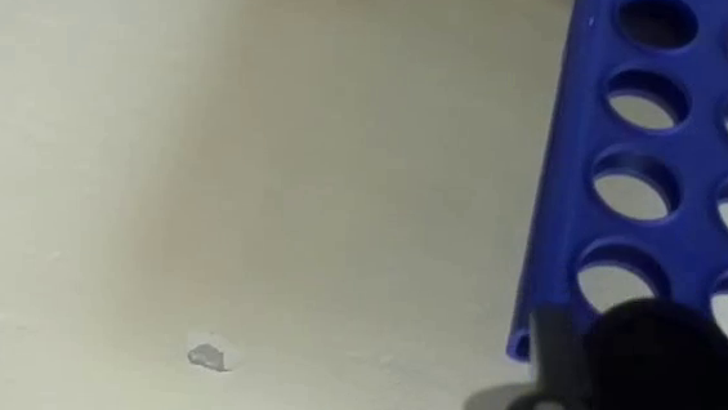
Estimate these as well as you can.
What's the camera depth reading for the spot at column 537, row 49? Tell me briefly. It's about 436 mm away.
For the log: distance between the spot at column 284, row 259 and the spot at column 48, row 9? Tell me briefly. About 137 mm apart.
At what distance from the camera does the spot at column 48, row 9 appear? Tell me briefly. Its depth is about 391 mm.
What's the distance from my viewpoint to the spot at column 284, row 259? Tell me briefly. The depth is 355 mm.
